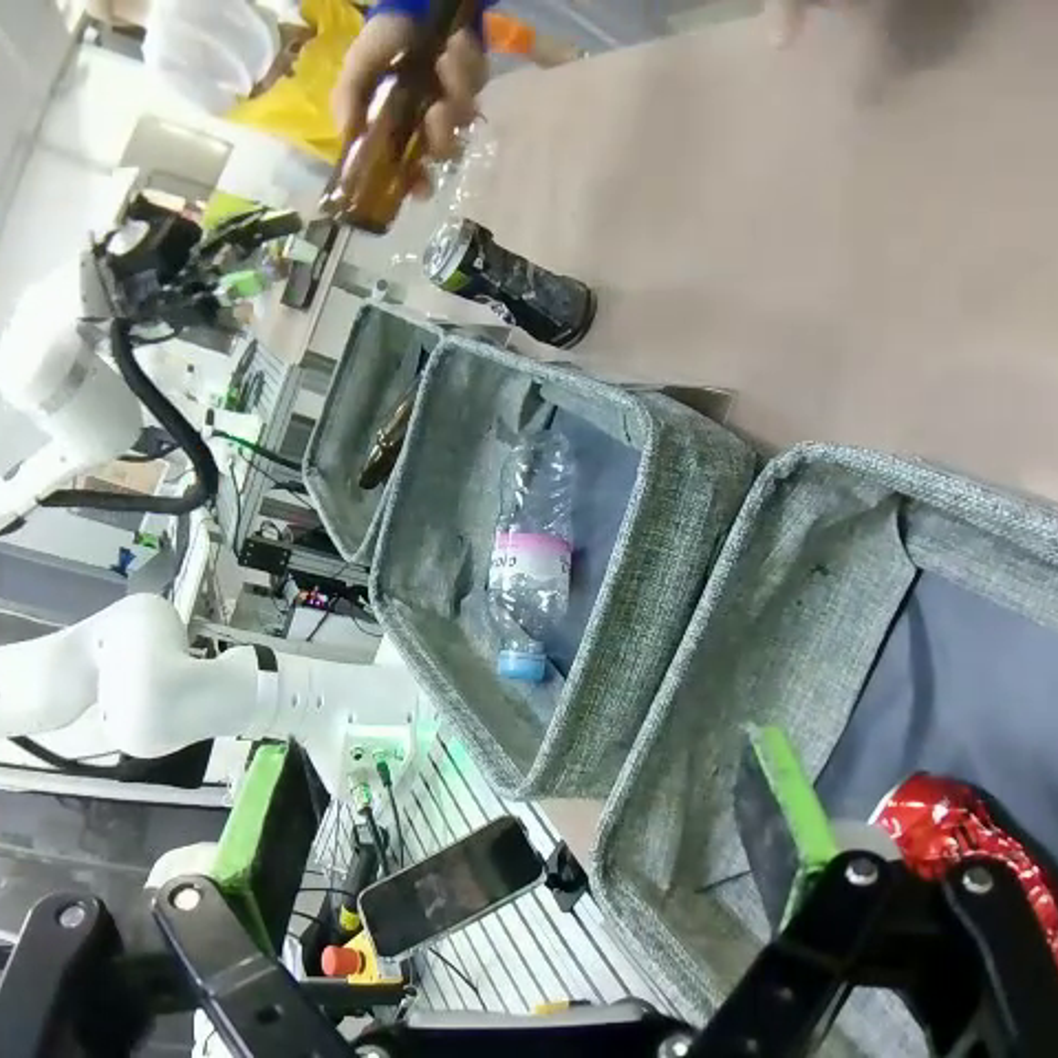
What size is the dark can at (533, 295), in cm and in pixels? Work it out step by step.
Actual size ≈ 14.1 cm
Edge pixels: (431, 240), (590, 326)
Size in pixels = √((590 - 431)² + (326 - 240)²) = 181 px
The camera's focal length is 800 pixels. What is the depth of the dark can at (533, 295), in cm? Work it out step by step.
Distance = focal length · actual size / size in pixels = 800 · 14.1 / 181 = 62.3 cm
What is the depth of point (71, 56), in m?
4.303
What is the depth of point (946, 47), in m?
0.344
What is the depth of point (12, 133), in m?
3.833
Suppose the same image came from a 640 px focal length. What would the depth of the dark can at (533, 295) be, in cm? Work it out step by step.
Distance = focal length · actual size / size in pixels = 640 · 14.1 / 181 = 49.9 cm
